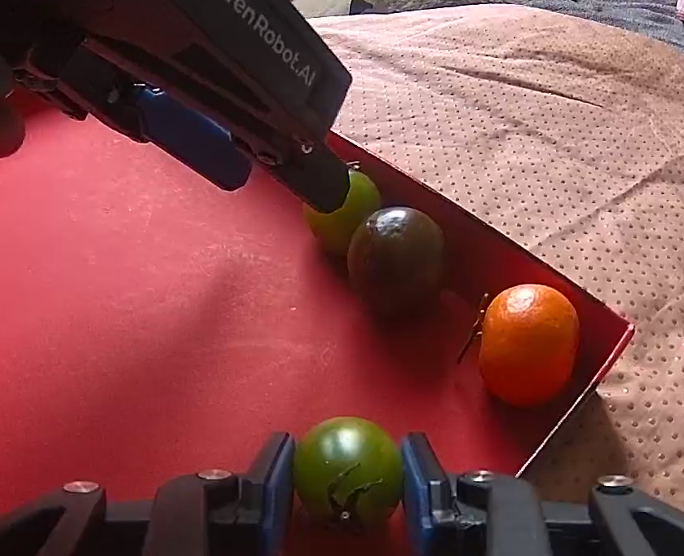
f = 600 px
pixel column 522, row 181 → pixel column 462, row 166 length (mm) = 32
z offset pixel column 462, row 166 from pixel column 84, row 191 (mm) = 46
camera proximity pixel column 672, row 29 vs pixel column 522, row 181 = pixel column 522, row 181
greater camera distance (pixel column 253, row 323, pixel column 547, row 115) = pixel column 547, row 115
